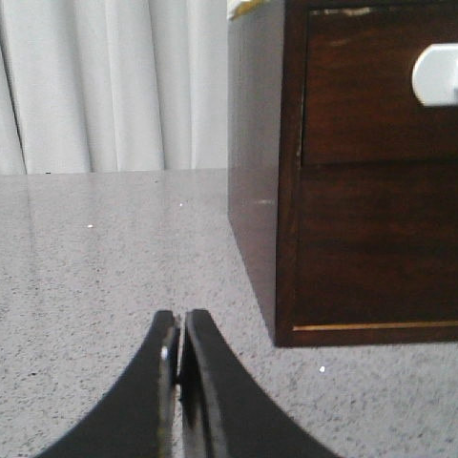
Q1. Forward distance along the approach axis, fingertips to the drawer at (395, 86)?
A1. Approximately 16.1 centimeters.

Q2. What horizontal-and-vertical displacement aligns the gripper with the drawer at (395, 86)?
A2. Shift 11.7 centimeters right and 4.5 centimeters up.

